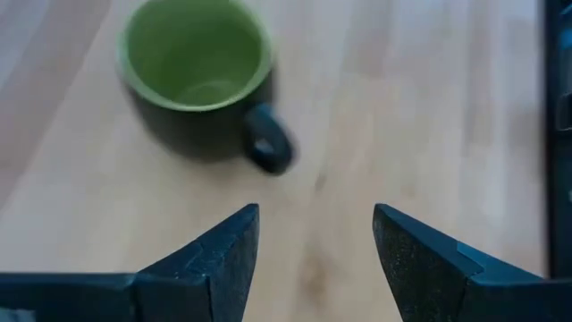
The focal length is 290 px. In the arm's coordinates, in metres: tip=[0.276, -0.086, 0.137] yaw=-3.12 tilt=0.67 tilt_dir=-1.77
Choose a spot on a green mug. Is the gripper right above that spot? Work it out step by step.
Green mug: at (195, 55)
Where the gripper would land: (272, 236)
Error right in the image ~ -0.067 m
Error up in the image ~ 0.130 m
Image right, in the arm's axes = (cos(yaw), sin(yaw)) = (cos(-3.12), sin(-3.12)) = (-1.000, -0.022)
Image up, in the arm's axes = (-sin(yaw), cos(yaw)) = (0.022, -1.000)
Move = error right * image right + error up * image up = -0.067 * (-1.000, -0.022) + 0.130 * (0.022, -1.000) = (0.070, -0.129) m
Target = tip + move = (0.276, -0.086) + (0.070, -0.129) = (0.346, -0.215) m
Distance to move = sqrt(0.070**2 + (-0.129)**2) = 0.147 m
Lined up (within 0.02 m)? 0.147 >= 0.02, so no
